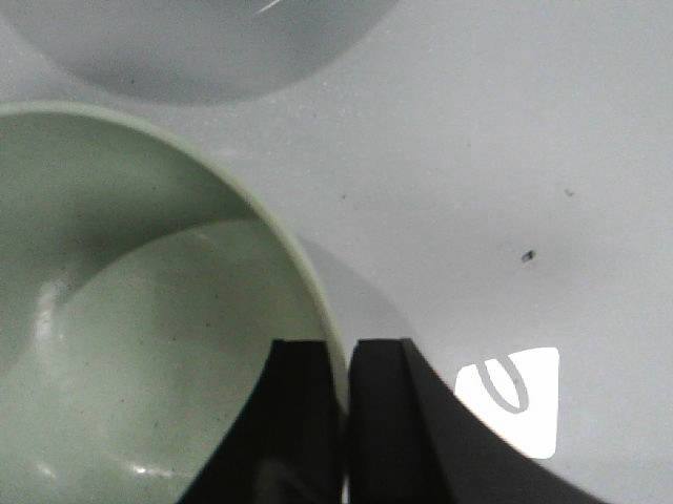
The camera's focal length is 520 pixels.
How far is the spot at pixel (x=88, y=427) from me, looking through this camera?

roughly 0.158 metres

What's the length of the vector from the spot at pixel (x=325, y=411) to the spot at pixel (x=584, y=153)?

roughly 0.121 metres

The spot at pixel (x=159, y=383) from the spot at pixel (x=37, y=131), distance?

roughly 0.082 metres

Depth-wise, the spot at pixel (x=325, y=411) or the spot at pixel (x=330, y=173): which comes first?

the spot at pixel (x=325, y=411)

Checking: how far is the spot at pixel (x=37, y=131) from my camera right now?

roughly 0.127 metres

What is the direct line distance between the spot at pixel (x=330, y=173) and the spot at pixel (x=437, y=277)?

roughly 0.049 metres

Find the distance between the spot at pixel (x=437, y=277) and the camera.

roughly 0.167 metres

